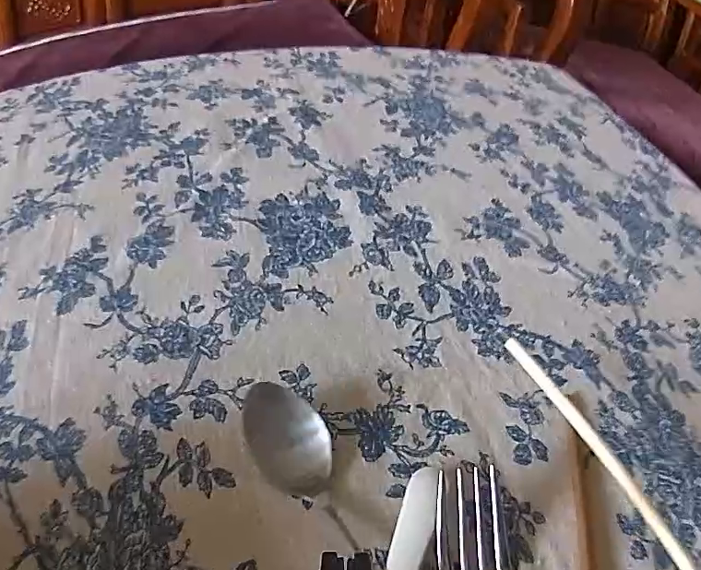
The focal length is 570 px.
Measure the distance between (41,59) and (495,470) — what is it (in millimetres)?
935

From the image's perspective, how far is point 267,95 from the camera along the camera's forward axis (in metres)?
0.422

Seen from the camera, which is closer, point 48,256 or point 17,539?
point 17,539

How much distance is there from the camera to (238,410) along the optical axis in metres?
0.210

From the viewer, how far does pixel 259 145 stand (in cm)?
36.2

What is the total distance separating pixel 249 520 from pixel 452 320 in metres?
0.132

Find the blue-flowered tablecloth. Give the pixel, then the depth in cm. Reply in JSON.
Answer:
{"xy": [71, 262], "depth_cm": 26.6}

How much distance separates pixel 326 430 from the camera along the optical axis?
207 mm

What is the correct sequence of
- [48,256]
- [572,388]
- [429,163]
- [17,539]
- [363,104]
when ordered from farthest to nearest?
[363,104] > [429,163] > [48,256] > [572,388] > [17,539]

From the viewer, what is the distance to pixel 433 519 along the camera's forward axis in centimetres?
17.6

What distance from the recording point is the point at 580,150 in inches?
16.81

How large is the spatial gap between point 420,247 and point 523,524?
15.5cm

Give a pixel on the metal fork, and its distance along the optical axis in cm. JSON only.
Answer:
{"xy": [472, 540], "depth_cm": 17.4}

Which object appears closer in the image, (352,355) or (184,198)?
(352,355)

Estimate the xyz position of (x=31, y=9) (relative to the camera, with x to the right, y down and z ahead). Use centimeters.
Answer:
(-59.0, -57.6, 88.3)

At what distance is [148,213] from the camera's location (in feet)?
0.978

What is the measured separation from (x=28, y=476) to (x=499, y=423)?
0.613 ft

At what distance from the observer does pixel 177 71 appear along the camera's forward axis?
0.455 m

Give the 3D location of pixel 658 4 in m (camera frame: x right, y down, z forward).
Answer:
(0.760, -0.776, 1.180)
